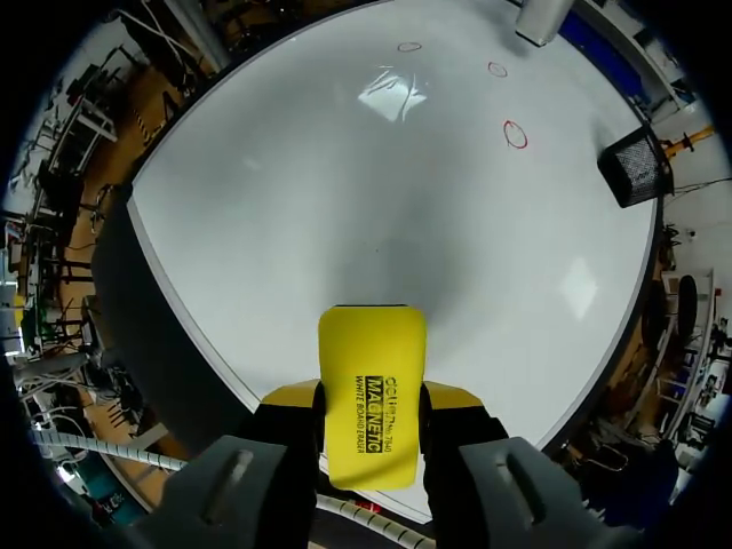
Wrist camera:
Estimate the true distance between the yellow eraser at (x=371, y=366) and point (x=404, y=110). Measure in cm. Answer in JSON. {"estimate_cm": 21.0}
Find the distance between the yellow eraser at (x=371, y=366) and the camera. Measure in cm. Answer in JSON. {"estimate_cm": 9.3}
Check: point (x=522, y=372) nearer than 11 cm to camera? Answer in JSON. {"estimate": false}
